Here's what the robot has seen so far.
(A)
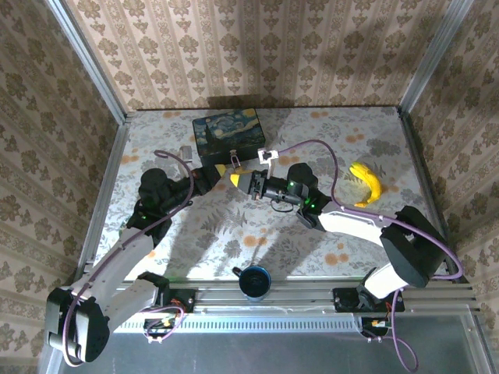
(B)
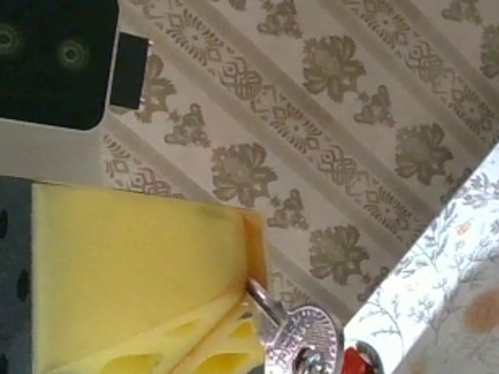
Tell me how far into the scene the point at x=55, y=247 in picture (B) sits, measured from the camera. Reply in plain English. The range from the camera to the point at x=55, y=247 in picture (B) is 10.5 cm.
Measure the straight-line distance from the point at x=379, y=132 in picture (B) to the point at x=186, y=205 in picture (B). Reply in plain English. The estimated distance from the point at x=186, y=205 in picture (B) to the point at x=379, y=132 in picture (B) is 58.3 cm.
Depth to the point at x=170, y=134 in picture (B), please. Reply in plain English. The point at x=170, y=134 in picture (B) sits 62.3 cm from the camera.
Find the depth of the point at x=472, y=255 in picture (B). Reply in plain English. The image puts the point at x=472, y=255 in picture (B) at a depth of 52.0 cm.
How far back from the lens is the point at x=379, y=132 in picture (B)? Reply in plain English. Looking through the camera, the point at x=379, y=132 in picture (B) is about 66.6 cm away.
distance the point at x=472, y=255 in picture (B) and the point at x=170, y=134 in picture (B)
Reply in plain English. The real-world distance between the point at x=472, y=255 in picture (B) and the point at x=170, y=134 in picture (B) is approximately 30.2 cm.
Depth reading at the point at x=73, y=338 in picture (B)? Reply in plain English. The point at x=73, y=338 in picture (B) appears at a camera distance of 10.1 cm.
